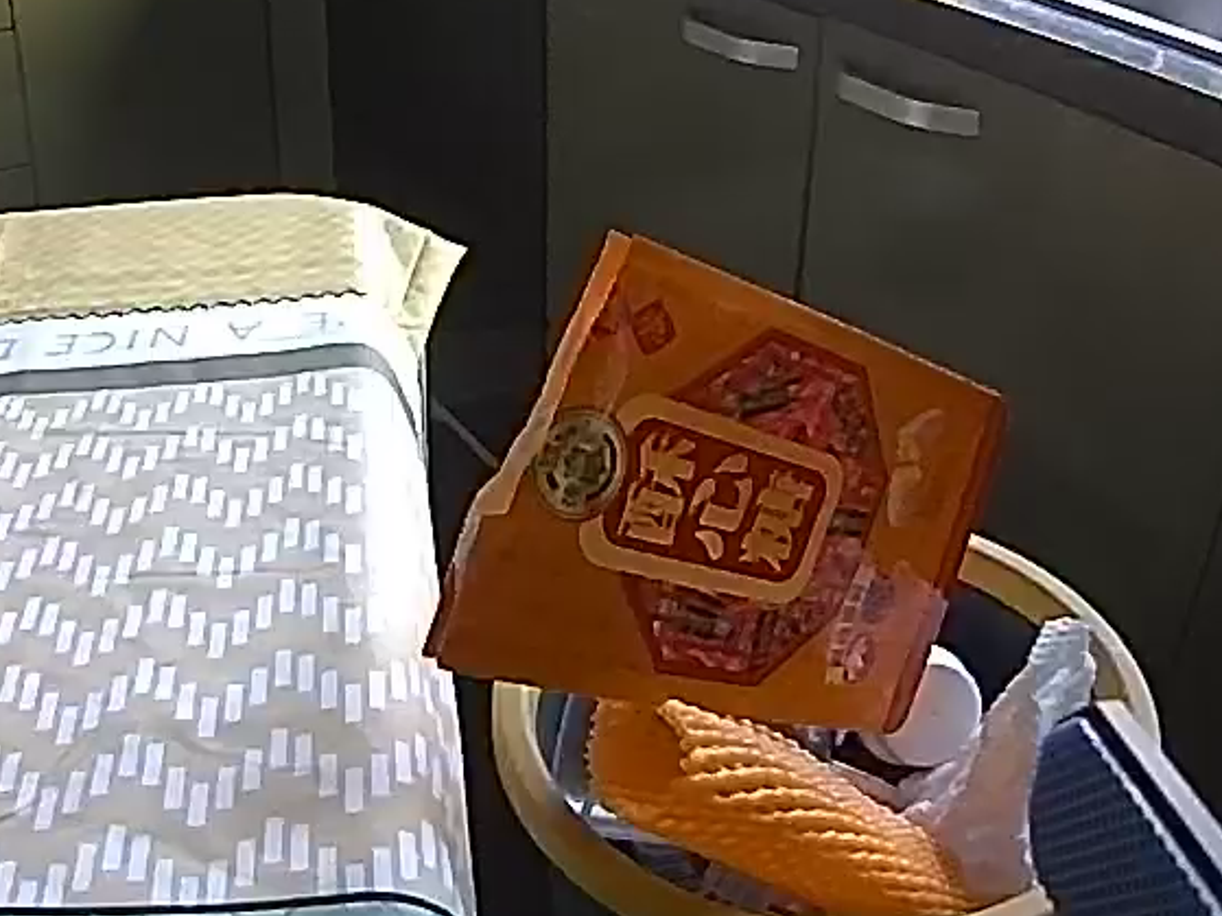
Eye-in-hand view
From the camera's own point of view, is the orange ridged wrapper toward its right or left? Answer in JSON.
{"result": "right"}

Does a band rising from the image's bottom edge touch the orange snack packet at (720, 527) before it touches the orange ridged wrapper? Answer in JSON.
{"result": "no"}

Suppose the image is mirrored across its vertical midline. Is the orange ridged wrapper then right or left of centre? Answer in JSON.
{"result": "left"}

